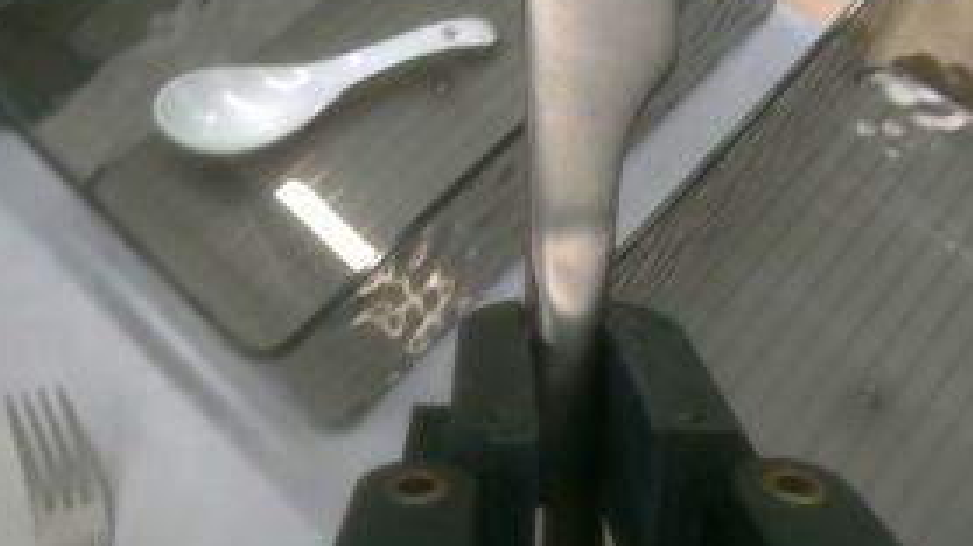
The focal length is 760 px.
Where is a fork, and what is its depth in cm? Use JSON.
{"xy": [57, 453], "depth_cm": 25.3}
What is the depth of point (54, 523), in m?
0.243
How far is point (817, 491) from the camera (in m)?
0.066
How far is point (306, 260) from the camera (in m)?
0.277
